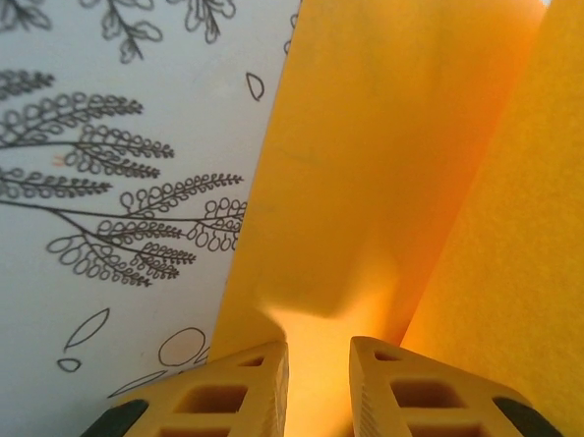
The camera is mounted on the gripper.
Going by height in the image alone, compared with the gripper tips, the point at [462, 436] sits lower.
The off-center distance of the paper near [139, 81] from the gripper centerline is 0.022 m to the left.
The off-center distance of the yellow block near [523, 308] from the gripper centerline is 0.035 m to the right.
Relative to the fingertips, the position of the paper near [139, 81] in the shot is higher.
